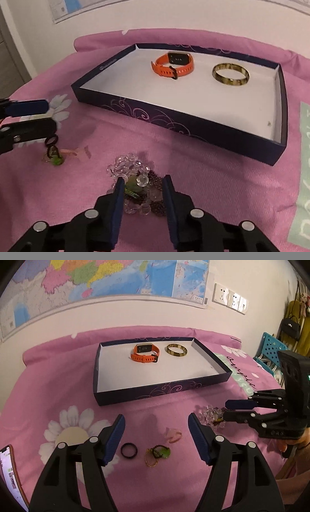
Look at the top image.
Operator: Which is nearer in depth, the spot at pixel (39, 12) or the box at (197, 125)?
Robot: box at (197, 125)
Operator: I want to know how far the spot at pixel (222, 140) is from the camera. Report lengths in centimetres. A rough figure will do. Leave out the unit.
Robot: 15
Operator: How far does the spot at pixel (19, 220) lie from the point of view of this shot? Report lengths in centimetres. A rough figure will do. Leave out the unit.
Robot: 12
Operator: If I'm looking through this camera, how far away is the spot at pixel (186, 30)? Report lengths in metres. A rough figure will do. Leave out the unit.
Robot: 0.35
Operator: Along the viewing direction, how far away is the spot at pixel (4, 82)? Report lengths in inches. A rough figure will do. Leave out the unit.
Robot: 37
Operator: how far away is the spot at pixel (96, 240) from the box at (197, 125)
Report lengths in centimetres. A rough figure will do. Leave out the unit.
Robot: 13
